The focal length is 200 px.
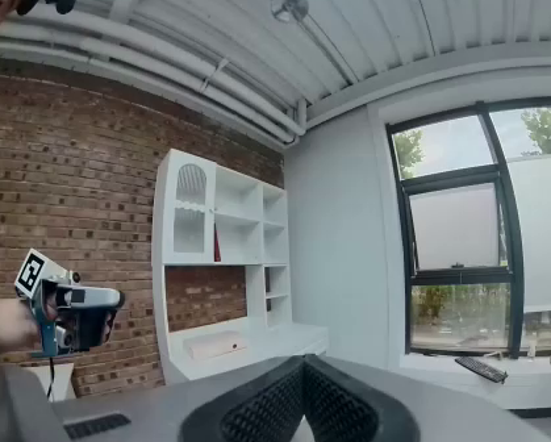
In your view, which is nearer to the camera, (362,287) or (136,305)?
(136,305)

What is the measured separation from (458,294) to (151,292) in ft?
7.738

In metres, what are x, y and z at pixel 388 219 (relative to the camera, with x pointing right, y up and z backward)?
(0.885, 0.040, -1.428)

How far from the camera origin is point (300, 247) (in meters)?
1.985

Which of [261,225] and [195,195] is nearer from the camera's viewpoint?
[195,195]

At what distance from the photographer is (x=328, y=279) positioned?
170.0 centimetres

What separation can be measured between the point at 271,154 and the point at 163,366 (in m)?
2.166

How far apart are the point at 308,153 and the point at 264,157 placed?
0.465 metres

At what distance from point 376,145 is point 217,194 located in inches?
54.85

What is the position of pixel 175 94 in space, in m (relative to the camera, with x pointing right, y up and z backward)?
(-0.809, 1.030, -1.468)

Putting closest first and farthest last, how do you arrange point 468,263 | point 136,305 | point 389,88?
point 136,305 < point 468,263 < point 389,88

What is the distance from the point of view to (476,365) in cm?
76.2

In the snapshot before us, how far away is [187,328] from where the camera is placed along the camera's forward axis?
1244 mm

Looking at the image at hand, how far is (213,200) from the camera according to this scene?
4.171 feet

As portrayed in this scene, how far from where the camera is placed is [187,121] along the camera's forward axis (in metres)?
1.596

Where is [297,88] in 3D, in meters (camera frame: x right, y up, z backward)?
(0.184, 1.317, -1.855)

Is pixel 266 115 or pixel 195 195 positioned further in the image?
pixel 266 115

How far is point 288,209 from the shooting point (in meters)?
2.186

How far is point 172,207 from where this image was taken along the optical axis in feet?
3.542

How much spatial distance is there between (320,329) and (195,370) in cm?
90.5

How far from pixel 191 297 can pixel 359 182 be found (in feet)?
5.402

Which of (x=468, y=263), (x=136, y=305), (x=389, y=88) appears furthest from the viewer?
(x=389, y=88)

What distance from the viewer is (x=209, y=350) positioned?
899mm
